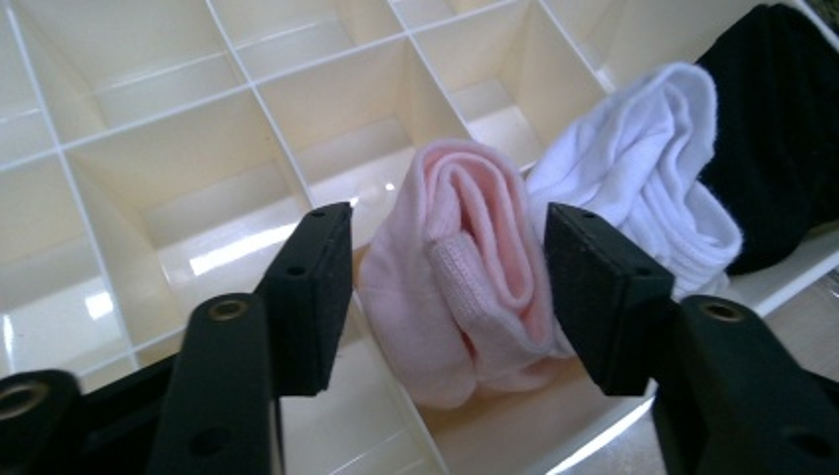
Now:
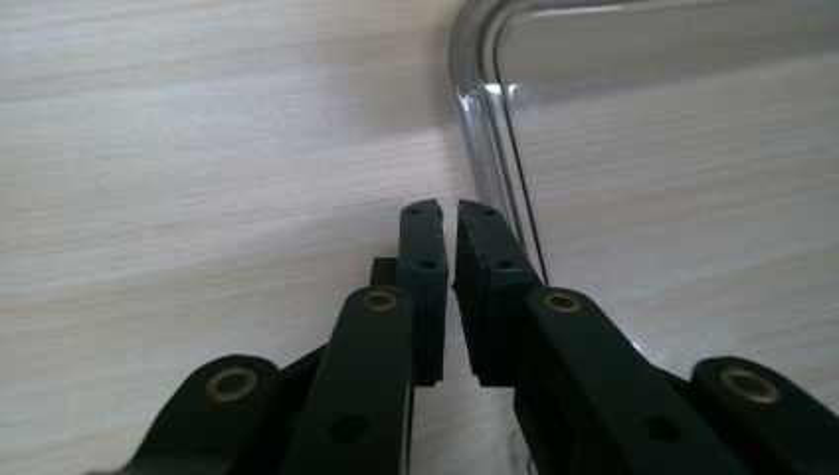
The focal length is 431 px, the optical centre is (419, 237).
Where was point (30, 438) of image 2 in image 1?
out of view
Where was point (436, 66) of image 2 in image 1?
out of view
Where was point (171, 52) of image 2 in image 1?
out of view
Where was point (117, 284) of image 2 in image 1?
out of view
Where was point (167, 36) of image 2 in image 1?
out of view
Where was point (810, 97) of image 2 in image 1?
out of view
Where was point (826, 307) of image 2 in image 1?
out of view
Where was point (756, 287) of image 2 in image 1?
out of view
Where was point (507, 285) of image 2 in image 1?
on the gripper
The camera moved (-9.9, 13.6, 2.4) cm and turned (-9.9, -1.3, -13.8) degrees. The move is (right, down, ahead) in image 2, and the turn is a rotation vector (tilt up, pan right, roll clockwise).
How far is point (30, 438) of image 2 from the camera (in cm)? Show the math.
Same point in image 1: out of view, so can't triangulate
Depth ≈ 9.7 cm
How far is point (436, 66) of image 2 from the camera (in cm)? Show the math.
Same point in image 1: out of view, so can't triangulate
Depth ≈ 12.4 cm
